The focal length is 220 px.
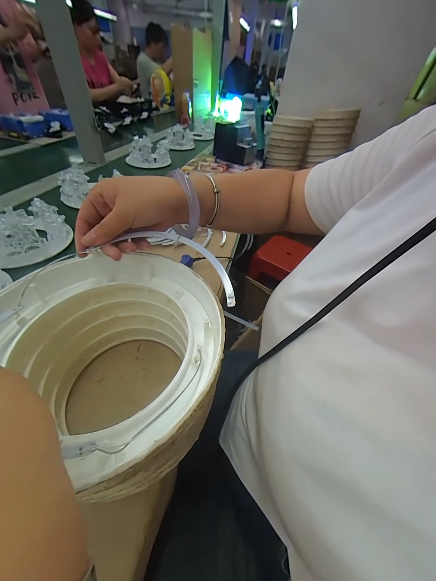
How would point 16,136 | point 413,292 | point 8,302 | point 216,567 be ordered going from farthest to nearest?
point 16,136
point 216,567
point 8,302
point 413,292

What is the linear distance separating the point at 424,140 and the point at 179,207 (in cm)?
21.4

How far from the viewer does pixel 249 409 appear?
298 millimetres

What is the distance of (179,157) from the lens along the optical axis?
1195 millimetres

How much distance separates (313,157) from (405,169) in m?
1.258

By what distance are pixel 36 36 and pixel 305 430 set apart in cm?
187.5

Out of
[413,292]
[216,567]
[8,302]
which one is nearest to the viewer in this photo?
[413,292]

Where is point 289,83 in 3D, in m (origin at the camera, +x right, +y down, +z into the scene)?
(0.360, -1.041, 1.091)

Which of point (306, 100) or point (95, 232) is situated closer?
point (95, 232)

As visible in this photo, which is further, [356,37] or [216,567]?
[356,37]

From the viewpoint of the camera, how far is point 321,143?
1.130 m

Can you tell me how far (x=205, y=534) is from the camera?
0.286 m

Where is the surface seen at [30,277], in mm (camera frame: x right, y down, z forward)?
(-194, -13, 225)

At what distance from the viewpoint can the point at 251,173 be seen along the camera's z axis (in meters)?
0.300

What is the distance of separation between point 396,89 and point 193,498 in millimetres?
1853

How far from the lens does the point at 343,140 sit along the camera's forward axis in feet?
3.625

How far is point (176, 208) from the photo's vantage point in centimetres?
23.3

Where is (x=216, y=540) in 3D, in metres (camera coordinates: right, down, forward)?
(-0.002, 0.326, 0.283)

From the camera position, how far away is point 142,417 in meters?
0.165

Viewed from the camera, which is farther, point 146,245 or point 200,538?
point 200,538

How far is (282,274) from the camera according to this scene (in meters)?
1.023

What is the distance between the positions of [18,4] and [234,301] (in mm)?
1748

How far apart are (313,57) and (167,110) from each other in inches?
59.60
